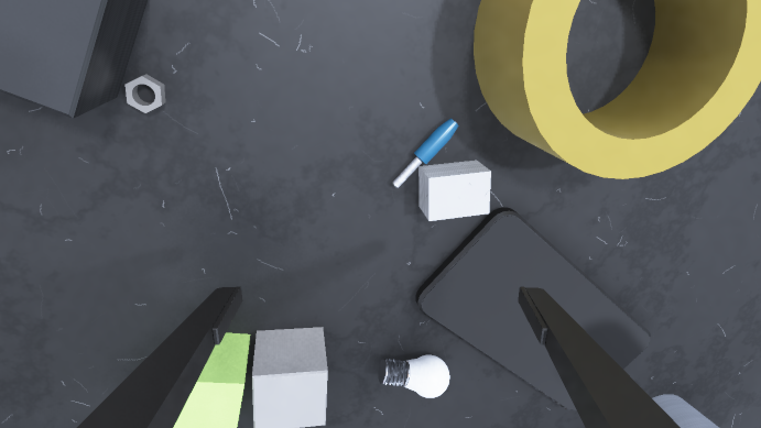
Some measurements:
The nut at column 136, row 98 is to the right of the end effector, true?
Nope.

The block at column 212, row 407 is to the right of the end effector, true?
Nope.

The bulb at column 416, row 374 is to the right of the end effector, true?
Yep.

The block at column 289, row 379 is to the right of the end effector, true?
Nope.

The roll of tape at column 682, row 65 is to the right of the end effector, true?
Yep.

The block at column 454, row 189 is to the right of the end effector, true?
Yep.

